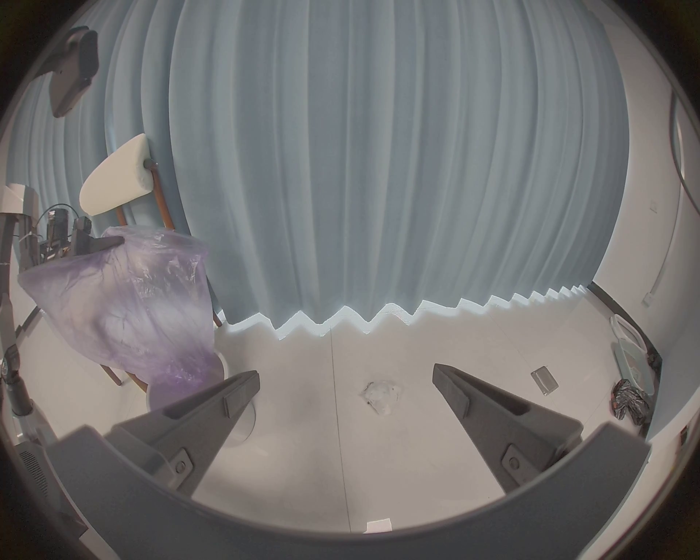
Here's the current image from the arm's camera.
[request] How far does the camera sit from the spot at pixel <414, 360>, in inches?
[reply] About 24.7in.
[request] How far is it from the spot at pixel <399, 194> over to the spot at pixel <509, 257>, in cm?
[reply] 59.5cm or so.
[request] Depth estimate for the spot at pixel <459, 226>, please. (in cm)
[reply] Estimated at 60.5cm.
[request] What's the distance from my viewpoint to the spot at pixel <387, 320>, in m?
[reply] Its depth is about 0.791m.
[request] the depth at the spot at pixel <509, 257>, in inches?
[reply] It's 27.0in away.
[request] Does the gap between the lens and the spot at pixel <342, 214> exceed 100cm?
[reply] No.
